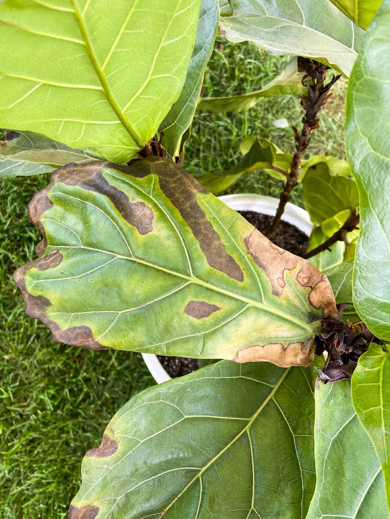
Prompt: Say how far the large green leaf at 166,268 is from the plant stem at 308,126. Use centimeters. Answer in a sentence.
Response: The large green leaf at 166,268 and the plant stem at 308,126 sit about 26.7 cm from each other.

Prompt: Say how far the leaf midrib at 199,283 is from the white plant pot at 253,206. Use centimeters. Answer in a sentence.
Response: The leaf midrib at 199,283 and the white plant pot at 253,206 sit about 40.7 cm from each other.

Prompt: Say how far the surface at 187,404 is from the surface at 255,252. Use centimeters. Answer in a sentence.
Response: The surface at 187,404 and the surface at 255,252 sit about 15.0 cm from each other.

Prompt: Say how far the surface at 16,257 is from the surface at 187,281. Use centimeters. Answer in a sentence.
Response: The surface at 16,257 and the surface at 187,281 sit about 55.5 cm from each other.

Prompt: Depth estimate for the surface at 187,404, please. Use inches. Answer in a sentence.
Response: In camera coordinates, the surface at 187,404 has a depth of 21.8 in.

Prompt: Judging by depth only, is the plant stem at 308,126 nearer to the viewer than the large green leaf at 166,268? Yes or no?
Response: No

